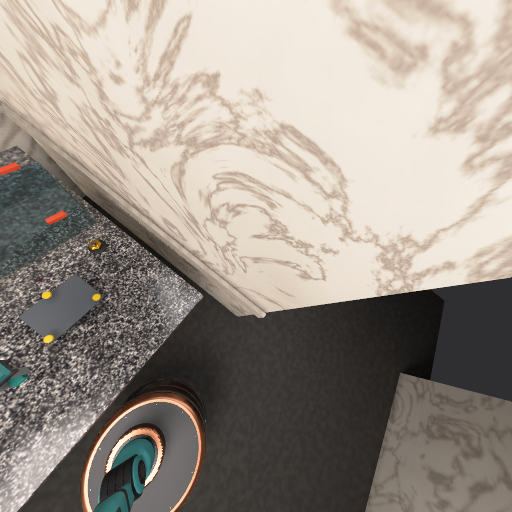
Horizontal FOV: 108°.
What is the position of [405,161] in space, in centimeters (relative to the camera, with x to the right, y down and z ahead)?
(14.3, -9.1, 17.8)

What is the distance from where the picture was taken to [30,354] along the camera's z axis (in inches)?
27.14

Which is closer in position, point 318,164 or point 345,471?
point 318,164

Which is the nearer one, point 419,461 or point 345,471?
point 419,461

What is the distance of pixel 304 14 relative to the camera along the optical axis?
14.8cm

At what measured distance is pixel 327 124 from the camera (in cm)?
19.3

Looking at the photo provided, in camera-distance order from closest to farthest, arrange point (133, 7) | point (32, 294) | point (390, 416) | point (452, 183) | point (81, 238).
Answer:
point (452, 183) < point (133, 7) < point (32, 294) < point (81, 238) < point (390, 416)

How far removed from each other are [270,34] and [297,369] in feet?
6.70

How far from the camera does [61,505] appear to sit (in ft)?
3.68

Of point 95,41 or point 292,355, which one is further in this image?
point 292,355

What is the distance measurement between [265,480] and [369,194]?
7.031 feet

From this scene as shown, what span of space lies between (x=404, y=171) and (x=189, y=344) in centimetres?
176.3

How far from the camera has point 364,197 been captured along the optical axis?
226 millimetres

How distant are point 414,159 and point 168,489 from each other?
5.326ft

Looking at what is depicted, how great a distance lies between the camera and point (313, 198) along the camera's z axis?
0.889ft

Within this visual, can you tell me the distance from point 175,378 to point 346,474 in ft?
5.46

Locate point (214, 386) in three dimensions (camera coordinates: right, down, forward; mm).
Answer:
(-340, 1068, 1519)

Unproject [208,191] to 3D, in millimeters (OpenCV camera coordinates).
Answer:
(-109, -148, 426)

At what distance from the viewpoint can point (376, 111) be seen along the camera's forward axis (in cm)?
16.4

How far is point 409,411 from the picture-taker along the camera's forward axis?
1707 millimetres

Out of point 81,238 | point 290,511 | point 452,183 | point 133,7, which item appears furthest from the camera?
point 290,511

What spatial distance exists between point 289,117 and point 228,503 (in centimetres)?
222.3

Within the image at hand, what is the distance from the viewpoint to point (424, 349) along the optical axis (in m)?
2.18
